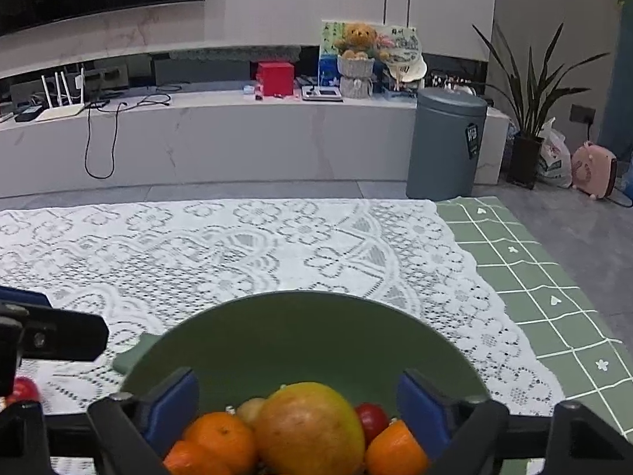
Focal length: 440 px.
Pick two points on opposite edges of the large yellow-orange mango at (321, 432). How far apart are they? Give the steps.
Actual size ≈ 6.1 cm
Opposite edges: (254, 432), (362, 432)
Apparent size = 362 − 254 = 108 px
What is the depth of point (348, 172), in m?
1.630
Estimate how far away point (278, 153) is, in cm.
157.3
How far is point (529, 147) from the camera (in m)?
1.626
